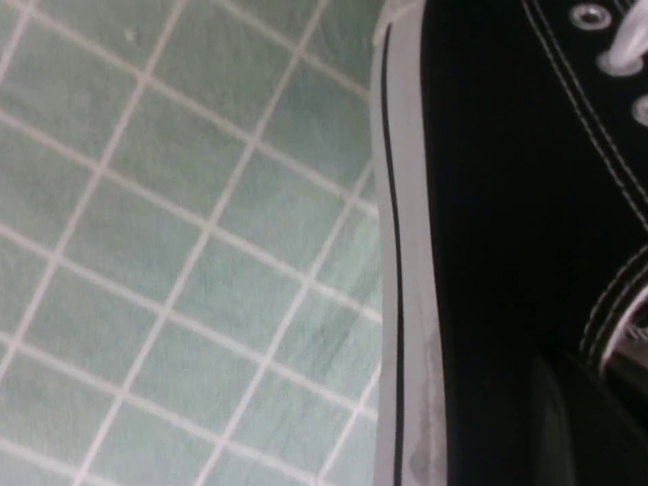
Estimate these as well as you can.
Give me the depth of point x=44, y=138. approx. 24.6 centimeters
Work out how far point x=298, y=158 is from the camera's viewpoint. approx. 26.0 centimeters
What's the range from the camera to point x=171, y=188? approx. 25.6 centimeters
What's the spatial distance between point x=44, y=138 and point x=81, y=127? approx. 1.5 centimeters
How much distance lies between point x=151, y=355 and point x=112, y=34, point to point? approx. 13.4 centimeters
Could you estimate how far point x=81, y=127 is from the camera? approx. 24.7 centimeters
